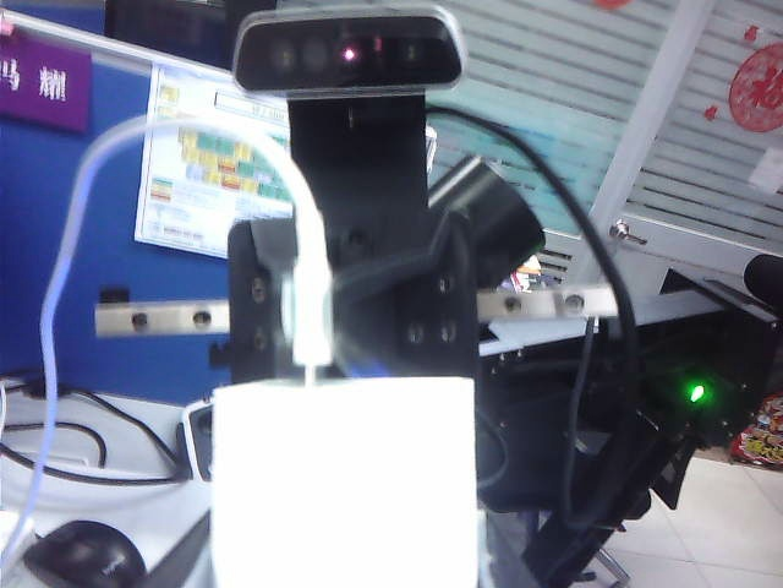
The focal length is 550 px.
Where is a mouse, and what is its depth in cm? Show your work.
Position in the image: (86, 554)
Edge pixels: (25, 554), (140, 554)
Span in the image = 140 - 25 = 115 px
True span ≈ 9.8 cm
Depth = focal length × true span / span in the image = 550 × 9.8 / 115 = 46.9 cm
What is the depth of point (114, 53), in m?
0.580
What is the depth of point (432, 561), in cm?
8.5
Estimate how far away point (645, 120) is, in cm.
179.2
